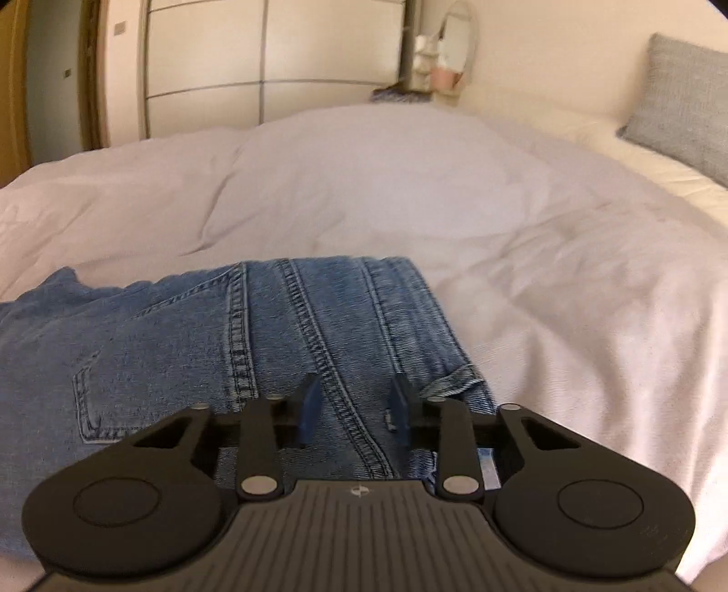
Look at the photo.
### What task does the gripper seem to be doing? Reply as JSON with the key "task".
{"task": "handling or folding a denim garment"}

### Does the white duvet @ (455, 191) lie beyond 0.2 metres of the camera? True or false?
true

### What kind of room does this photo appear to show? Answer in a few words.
A bedroom

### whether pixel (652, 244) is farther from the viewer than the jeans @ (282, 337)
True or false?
true

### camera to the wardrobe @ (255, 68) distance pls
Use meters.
1.636

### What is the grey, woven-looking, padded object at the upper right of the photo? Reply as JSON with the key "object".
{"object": "pillow"}

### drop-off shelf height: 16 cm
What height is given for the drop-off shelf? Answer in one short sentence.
The drop-off shelf height is 16 cm.

